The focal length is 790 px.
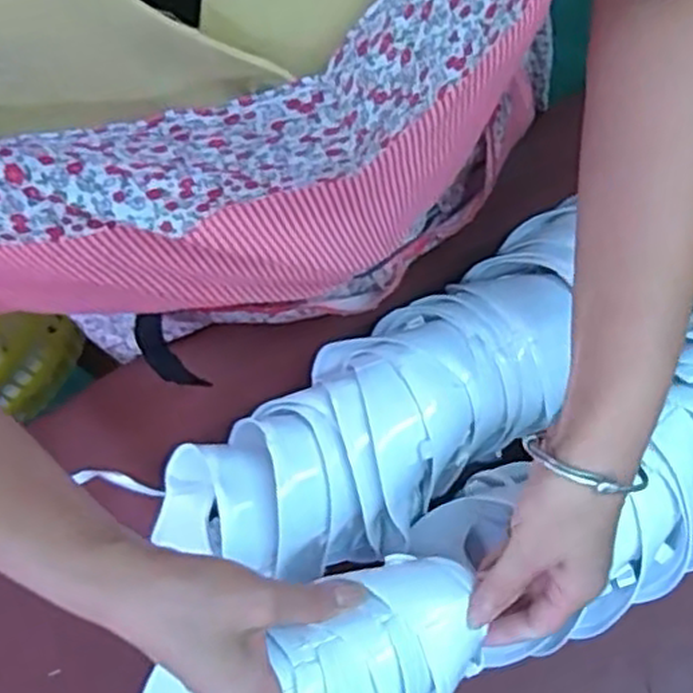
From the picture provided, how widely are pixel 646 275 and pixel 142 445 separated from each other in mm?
399

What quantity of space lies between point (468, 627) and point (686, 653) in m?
0.200

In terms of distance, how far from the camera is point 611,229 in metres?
0.385

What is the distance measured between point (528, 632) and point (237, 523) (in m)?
0.196

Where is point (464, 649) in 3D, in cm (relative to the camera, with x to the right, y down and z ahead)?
(6.7, 17.5, 43.4)

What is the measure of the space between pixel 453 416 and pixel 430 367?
1.35 inches

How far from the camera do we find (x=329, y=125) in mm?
251

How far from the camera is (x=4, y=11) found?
0.200 meters

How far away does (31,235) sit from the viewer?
0.282 metres

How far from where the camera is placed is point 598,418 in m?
0.380

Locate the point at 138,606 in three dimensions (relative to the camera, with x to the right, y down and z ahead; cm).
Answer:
(-9.7, 12.5, 38.7)

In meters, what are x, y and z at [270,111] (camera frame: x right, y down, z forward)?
(-0.018, -0.061, 0.236)

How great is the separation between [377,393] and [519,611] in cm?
16.3

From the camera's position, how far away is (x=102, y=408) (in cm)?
63.0

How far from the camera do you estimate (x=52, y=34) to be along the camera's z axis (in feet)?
0.679

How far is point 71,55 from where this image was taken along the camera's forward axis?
0.702ft

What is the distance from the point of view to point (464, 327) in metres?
0.524
